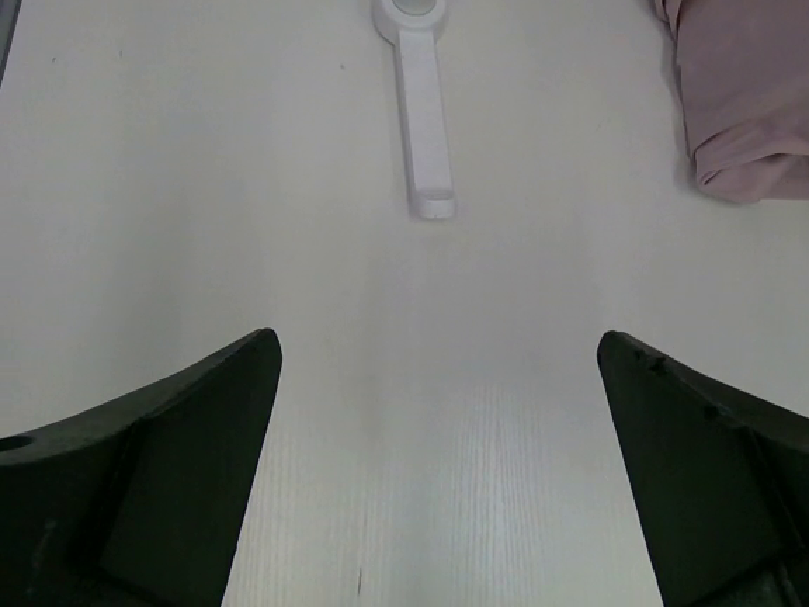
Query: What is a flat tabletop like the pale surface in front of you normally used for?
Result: It is normally used for placing things on and working at.
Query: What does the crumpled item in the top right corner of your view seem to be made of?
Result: Soft fabric
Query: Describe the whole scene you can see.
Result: I'm looking down at a pale, whitish surface with faint grain lines. A white strap-like piece with a rounded end lies near the top centre, and some dusty pink cloth is bunched in the top right corner. My two dark gripper fingers are open at the lower left and lower right, with nothing between them.
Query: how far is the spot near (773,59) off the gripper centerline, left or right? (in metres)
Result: Right: 0.232 metres.
